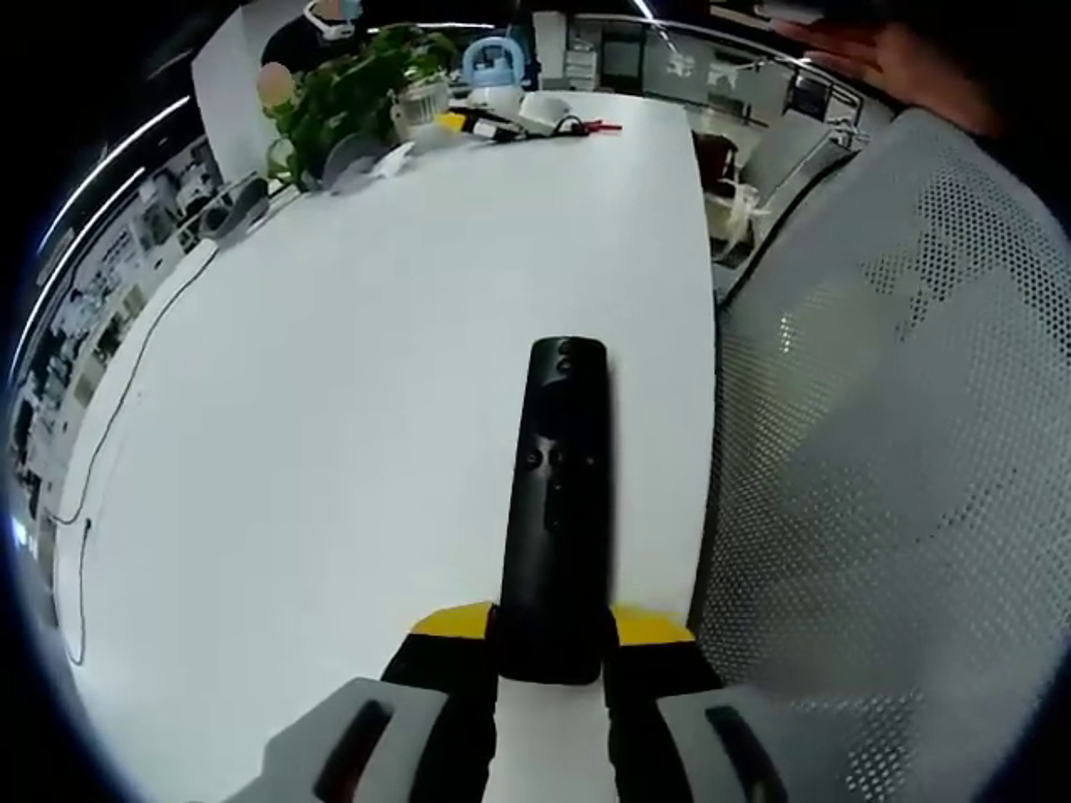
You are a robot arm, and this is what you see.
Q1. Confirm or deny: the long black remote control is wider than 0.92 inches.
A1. Yes.

